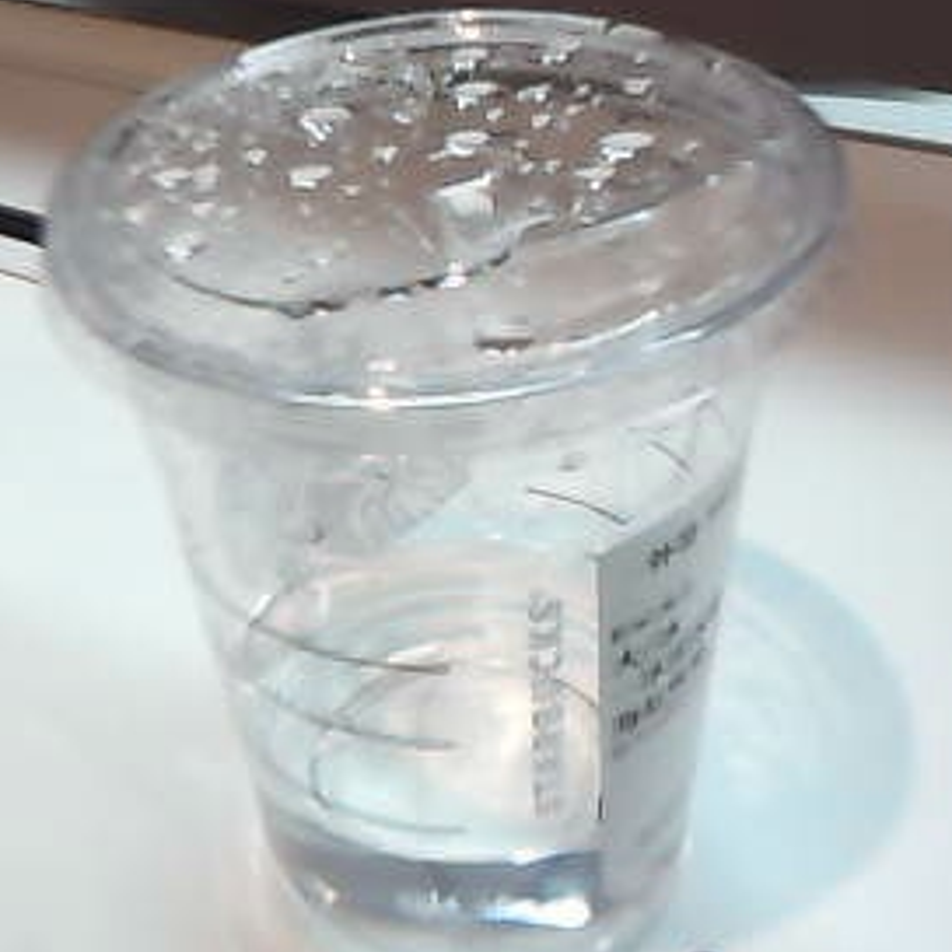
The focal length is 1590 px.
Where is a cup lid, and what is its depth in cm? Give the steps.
Pixel: (481, 204)
Opposite edges: (45, 249), (843, 169)
Apparent size = √((843 - 45)² + (249 - 169)²) = 802 px
Physical size ≈ 9.3 cm
Distance = focal length × physical size / apparent size = 1590 × 9.3 / 802 = 18.4 cm
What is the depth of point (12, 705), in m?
0.302
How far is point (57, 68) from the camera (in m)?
0.555
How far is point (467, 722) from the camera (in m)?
0.198
